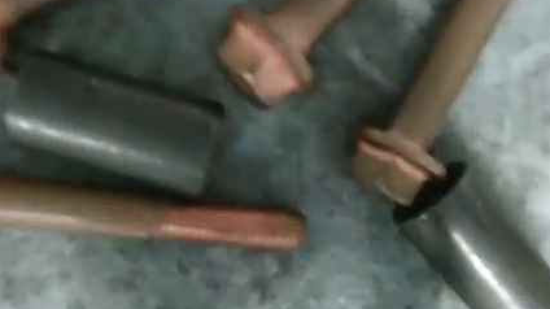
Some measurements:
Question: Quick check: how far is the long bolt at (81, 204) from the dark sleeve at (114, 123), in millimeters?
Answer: 18 millimeters

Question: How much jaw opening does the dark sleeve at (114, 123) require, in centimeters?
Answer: 1.7 centimeters

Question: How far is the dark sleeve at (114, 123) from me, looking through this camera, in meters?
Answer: 0.103 meters

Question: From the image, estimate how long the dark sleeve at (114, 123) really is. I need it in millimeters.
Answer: 36 millimeters

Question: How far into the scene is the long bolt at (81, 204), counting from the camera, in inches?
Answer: 4.3 inches

